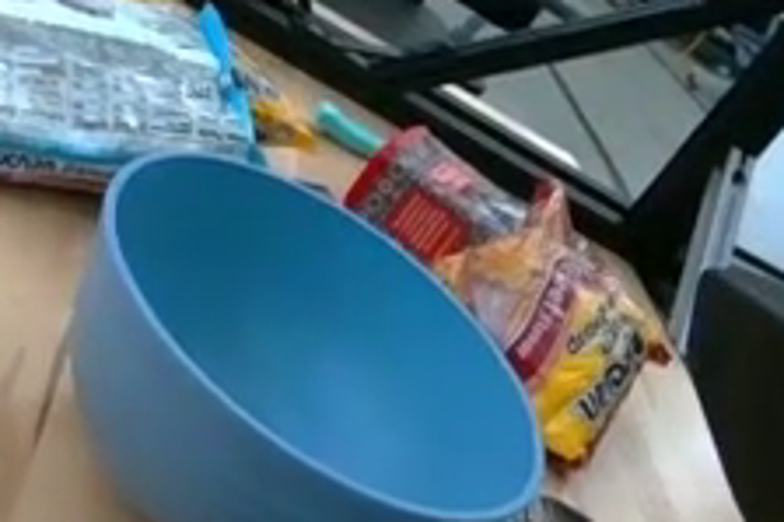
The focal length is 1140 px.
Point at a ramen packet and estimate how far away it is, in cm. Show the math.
Pixel: (572, 324)
Endpoints: (500, 239), (617, 404)
Size in the image = √((617 − 500)² + (404 − 239)²) = 202 px
Actual size ≈ 8.7 cm
Depth = focal length × actual size ÷ size in the image = 1140 × 8.7 ÷ 202 = 49.1 cm
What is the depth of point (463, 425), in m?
0.36
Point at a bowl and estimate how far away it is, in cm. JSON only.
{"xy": [302, 394], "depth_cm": 39.5}
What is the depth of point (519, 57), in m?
0.78
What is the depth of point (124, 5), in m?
0.51
